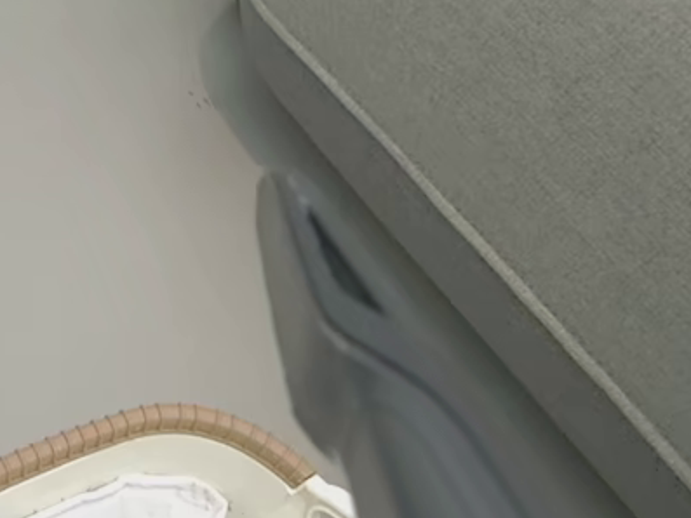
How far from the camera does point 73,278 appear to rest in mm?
537

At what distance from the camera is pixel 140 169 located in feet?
1.993

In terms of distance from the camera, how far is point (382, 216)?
605mm

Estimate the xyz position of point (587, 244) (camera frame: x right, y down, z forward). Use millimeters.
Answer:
(117, -10, 490)

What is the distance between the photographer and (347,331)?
0.089 metres

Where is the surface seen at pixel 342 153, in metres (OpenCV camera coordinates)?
(-0.001, -0.072, 0.599)

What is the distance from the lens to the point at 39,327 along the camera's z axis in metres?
0.507

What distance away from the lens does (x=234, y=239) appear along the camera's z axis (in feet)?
2.004

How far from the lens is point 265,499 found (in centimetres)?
37.6

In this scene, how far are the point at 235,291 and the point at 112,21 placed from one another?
0.858 ft

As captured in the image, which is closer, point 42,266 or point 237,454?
point 237,454

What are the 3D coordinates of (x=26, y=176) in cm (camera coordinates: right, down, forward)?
(-21.2, -5.5, 56.0)

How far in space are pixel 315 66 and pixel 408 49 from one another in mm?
73

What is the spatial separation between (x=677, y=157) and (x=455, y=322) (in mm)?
225

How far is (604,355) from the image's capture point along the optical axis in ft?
1.675

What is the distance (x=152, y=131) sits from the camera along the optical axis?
2.077ft

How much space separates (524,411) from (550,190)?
187 mm

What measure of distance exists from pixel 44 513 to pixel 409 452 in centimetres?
30.3
